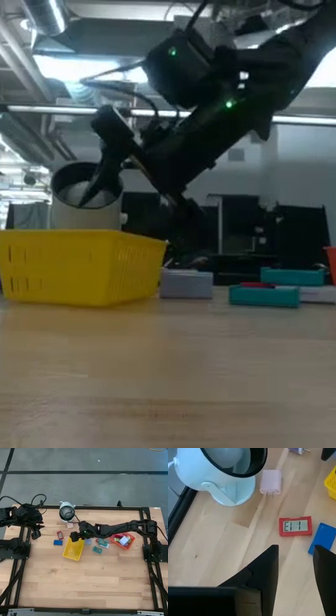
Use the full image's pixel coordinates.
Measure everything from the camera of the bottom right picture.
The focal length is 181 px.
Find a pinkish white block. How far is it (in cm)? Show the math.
Position in the image: (270, 482)
Opposite edges: (270, 469), (270, 494)
Size in the image = 494 - 469 = 25 px
Real size ≈ 5.0 cm
Depth = focal length * real size / size in the image = 181 * 5.0 / 25 = 36.2 cm
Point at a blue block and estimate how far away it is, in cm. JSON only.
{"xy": [323, 537], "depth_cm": 33.1}
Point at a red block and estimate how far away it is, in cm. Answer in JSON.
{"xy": [295, 526], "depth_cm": 34.7}
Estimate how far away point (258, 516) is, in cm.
37.3
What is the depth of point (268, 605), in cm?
7.2
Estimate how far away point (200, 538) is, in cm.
37.4
